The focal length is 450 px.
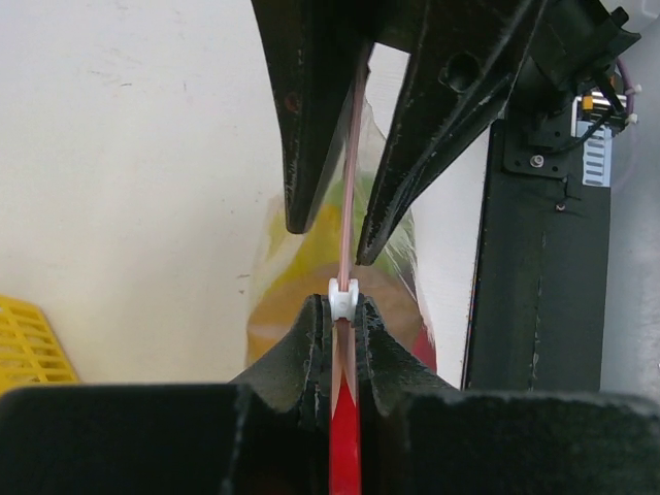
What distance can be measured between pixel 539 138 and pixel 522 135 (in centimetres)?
1.9

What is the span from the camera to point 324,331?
111 mm

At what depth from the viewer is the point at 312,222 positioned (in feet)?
0.561

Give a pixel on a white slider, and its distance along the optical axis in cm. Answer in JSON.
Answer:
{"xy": [343, 298], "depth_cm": 13.8}

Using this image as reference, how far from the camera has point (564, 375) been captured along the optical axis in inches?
17.06

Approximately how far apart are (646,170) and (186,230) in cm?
50.4

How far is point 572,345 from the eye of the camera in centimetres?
43.8

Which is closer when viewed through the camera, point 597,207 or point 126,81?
point 597,207

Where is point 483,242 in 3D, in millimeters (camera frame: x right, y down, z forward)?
(162, -4, 467)

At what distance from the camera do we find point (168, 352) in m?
0.461

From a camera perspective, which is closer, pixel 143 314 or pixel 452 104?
pixel 452 104

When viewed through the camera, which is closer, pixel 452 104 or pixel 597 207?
pixel 452 104

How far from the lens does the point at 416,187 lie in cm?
15.7

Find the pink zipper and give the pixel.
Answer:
(349, 206)

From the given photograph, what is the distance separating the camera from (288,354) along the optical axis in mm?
94

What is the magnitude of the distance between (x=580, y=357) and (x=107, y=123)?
571 millimetres

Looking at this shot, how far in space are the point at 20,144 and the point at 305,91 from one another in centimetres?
52.7

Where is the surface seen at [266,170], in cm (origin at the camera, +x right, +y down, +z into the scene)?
(-7.0, -8.3, 49.4)

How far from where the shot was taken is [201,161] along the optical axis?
50.1 cm
